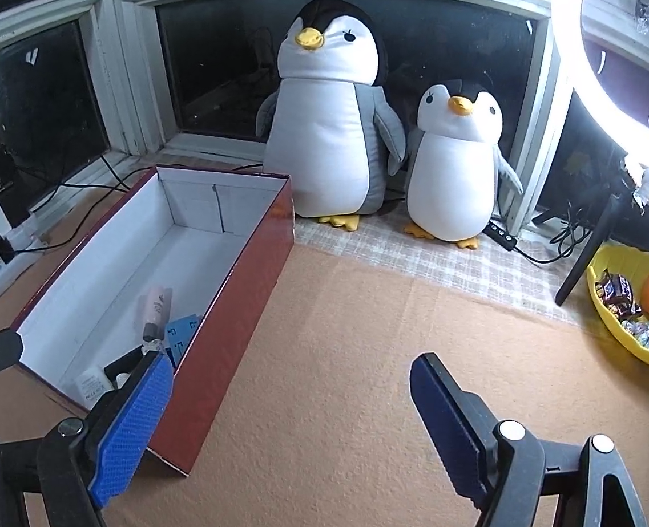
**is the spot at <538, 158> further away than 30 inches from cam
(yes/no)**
no

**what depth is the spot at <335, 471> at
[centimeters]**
roughly 26 centimeters

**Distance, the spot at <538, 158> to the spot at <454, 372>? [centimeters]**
roughly 30 centimeters

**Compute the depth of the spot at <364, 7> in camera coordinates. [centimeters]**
roughly 40 centimeters

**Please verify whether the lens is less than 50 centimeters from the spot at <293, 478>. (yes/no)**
yes

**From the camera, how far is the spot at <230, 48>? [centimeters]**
roughly 51 centimeters

